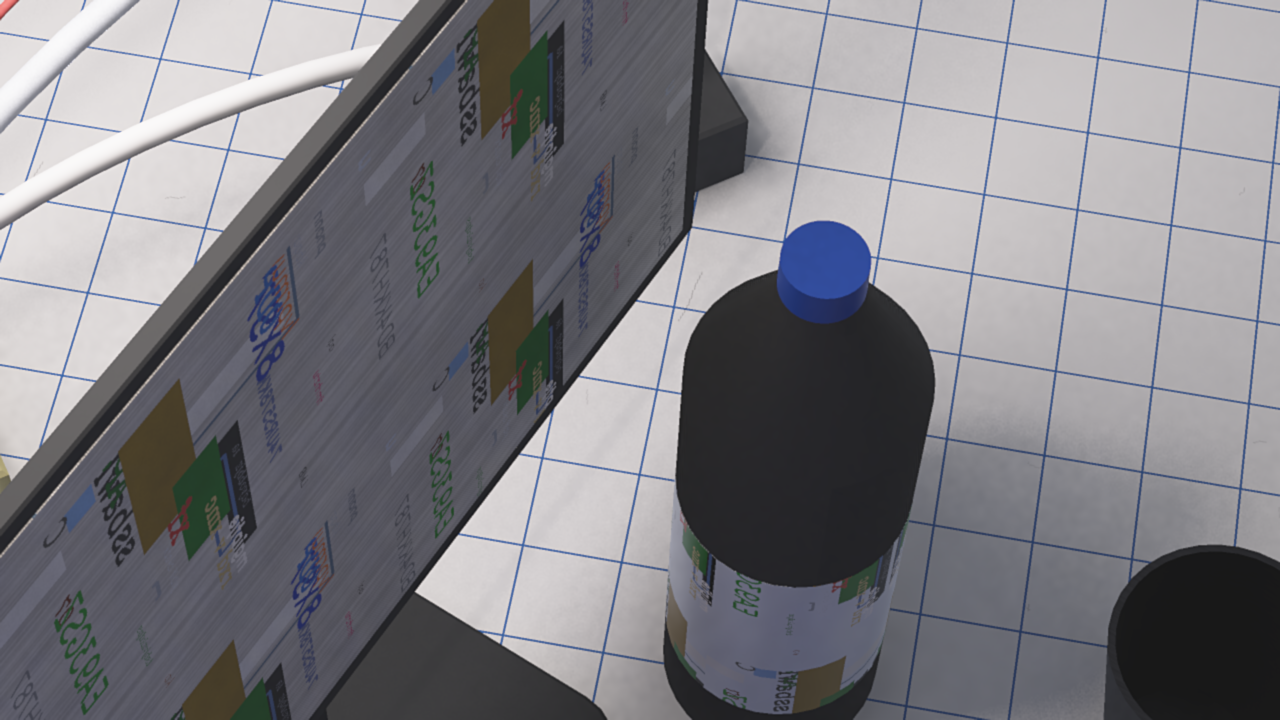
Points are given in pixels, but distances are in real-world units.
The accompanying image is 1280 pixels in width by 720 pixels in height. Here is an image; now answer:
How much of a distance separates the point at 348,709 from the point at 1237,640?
0.35 meters

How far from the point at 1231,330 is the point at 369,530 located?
1.481ft

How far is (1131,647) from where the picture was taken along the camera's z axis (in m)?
1.27

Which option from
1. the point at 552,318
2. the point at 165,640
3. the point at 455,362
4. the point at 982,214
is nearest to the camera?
the point at 165,640

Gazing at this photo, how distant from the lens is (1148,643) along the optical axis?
1.28m

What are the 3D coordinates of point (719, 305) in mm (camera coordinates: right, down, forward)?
(28, -19, 1120)

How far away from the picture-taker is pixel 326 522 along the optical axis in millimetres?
1083

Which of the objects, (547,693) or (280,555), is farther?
(547,693)

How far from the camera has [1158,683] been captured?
1307 mm

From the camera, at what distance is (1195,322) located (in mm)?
1403

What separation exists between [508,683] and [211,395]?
392 millimetres

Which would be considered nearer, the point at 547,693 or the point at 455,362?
the point at 455,362

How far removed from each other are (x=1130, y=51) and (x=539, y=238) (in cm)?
44.1

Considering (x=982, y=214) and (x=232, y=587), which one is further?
(x=982, y=214)

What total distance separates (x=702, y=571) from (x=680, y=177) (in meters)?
0.16

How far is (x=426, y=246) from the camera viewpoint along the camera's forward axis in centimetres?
103.2

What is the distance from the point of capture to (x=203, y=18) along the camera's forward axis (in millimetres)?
1470

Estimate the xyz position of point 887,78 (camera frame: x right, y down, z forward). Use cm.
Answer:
(11.2, -12.8, 146.3)

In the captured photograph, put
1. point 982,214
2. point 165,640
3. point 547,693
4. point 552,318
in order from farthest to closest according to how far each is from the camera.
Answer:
point 982,214
point 547,693
point 552,318
point 165,640

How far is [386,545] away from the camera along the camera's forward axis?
3.788ft

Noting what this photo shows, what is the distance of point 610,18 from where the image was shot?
3.534 feet

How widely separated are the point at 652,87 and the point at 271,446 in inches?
9.16

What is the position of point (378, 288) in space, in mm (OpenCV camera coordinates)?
(-82, -22, 1013)
